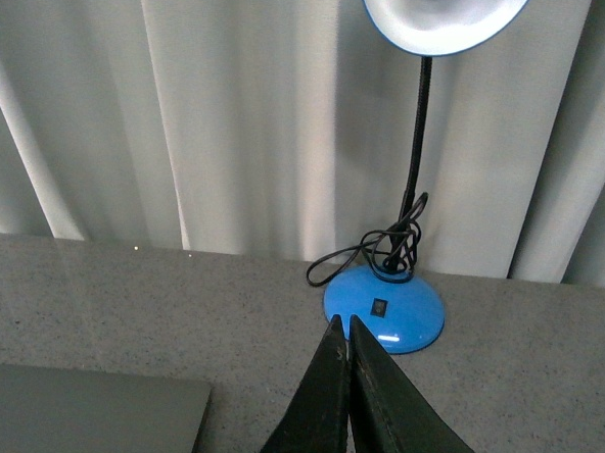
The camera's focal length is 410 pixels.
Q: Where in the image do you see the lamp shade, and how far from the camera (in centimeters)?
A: [447, 13], 28.6 centimetres
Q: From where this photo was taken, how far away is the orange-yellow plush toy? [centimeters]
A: The camera can't see the orange-yellow plush toy from here.
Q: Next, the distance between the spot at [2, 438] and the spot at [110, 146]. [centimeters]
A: Straight line: 35.0 centimetres.
